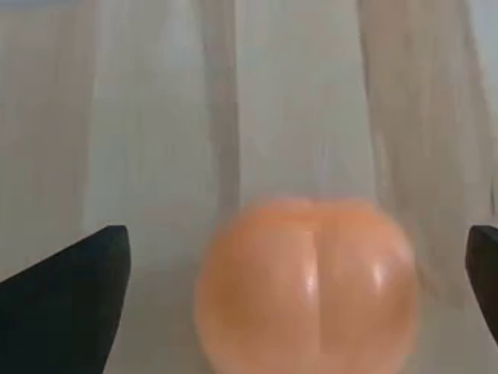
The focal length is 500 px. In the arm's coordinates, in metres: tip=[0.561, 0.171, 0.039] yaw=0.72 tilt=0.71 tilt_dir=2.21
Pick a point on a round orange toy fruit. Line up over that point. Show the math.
Round orange toy fruit: pixel (305, 295)
Spot straight below the gripper: (315, 250)
Gap right in the picture: about -0.003 m
Gap up in the picture: about -0.009 m
Picture right, in the arm's axes = (cos(yaw), sin(yaw)) = (cos(0.72), sin(0.72)) = (0.752, 0.659)
Picture up, in the arm's axes = (-sin(yaw), cos(yaw)) = (-0.659, 0.752)
Move = gap right * picture right + gap up * picture up = -0.003 * (0.752, 0.659) + (-0.009) * (-0.659, 0.752) = (0.004, -0.009) m
Target = tip + move = (0.561, 0.171) + (0.004, -0.009) = (0.565, 0.162) m
Length of the move = sqrt(0.004^2 + (-0.009)^2) = 0.010 m
Already lined up (within 0.02 m)? 0.010 < 0.02, so yes
